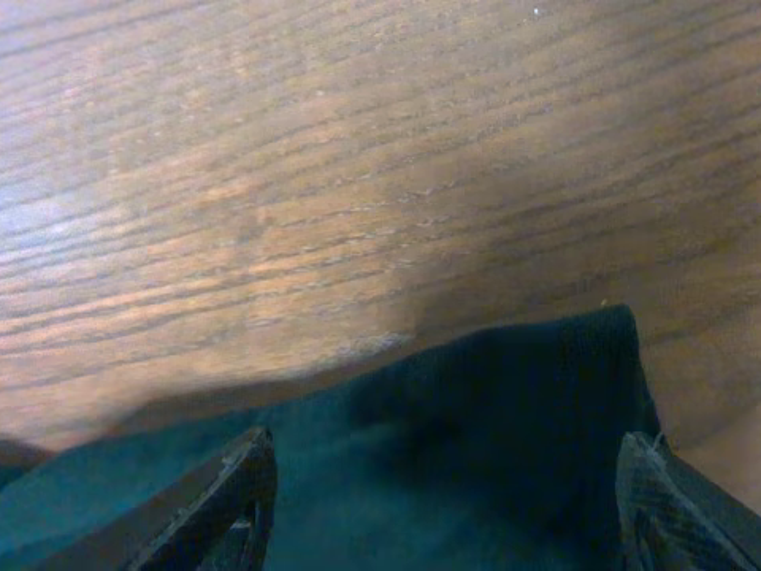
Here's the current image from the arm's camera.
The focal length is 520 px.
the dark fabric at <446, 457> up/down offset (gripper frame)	2.7 centimetres down
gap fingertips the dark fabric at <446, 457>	4.2 centimetres
